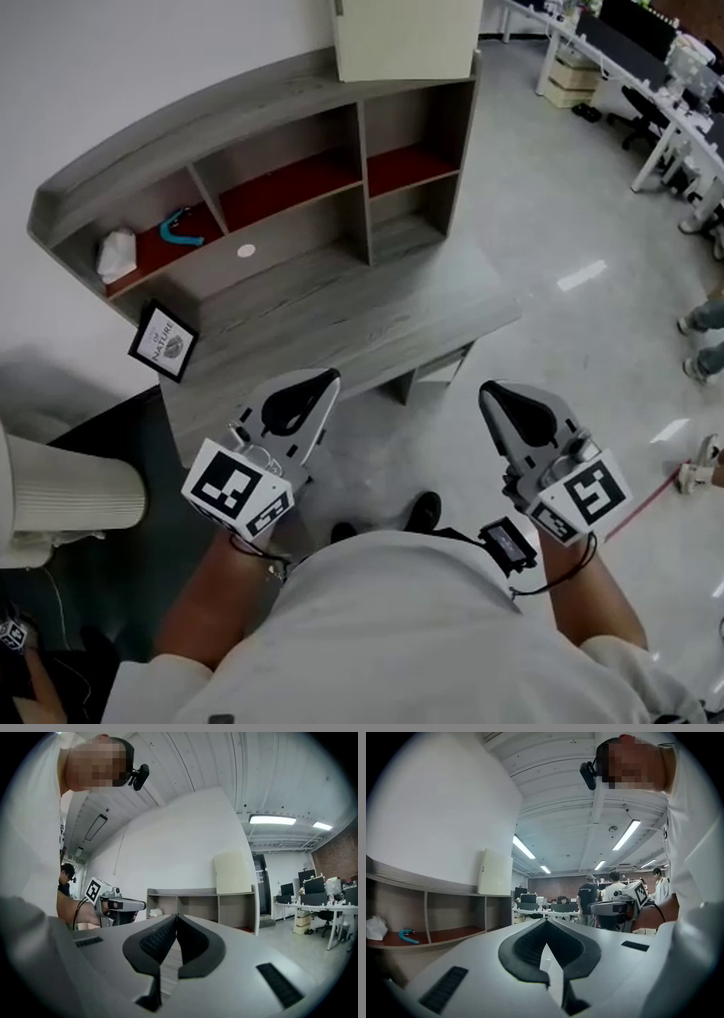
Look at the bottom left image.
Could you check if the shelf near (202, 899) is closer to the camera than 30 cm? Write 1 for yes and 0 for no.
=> 0
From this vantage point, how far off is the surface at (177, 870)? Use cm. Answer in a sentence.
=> The camera is separated from the surface at (177, 870) by 84.8 cm.
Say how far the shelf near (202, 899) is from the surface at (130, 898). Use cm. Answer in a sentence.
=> The Euclidean distance from the shelf near (202, 899) to the surface at (130, 898) measures 92.2 cm.
